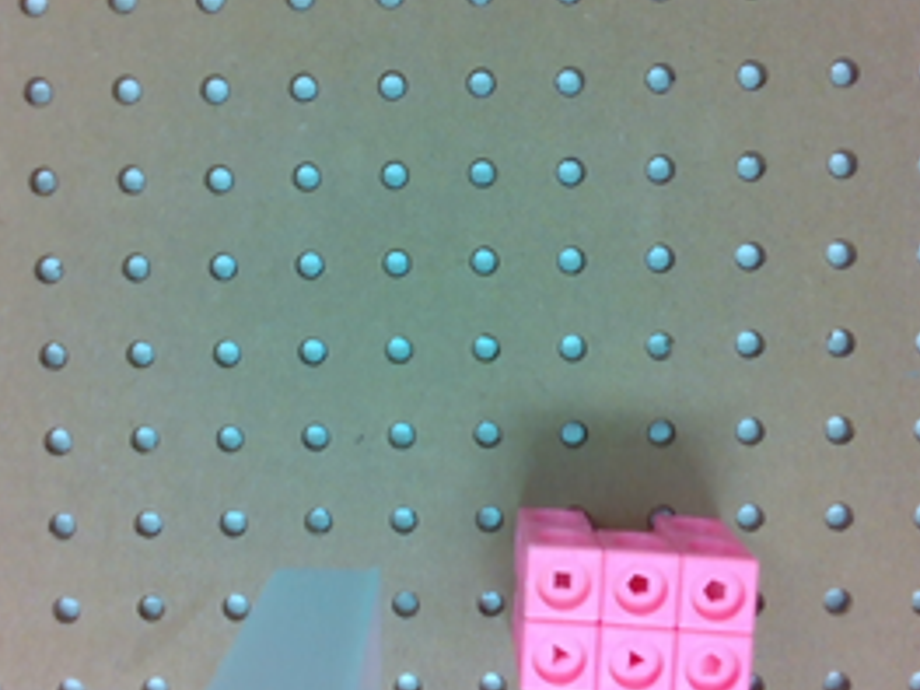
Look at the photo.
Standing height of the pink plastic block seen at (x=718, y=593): 4.0 centimeters
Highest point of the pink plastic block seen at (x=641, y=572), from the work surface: 4.0 centimeters
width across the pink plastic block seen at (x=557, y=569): 2.1 centimeters
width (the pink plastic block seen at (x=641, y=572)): 1.8 centimeters
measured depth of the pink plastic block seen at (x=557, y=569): 27.7 centimeters
